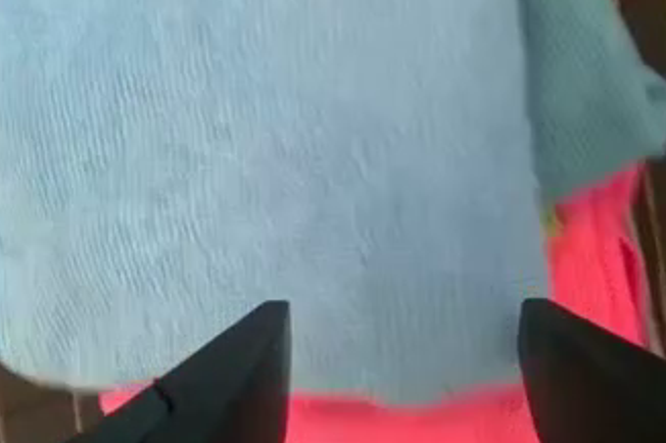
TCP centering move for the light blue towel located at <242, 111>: left by 33 millimeters, up by 29 millimeters
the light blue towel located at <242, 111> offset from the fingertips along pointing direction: 42 millimeters
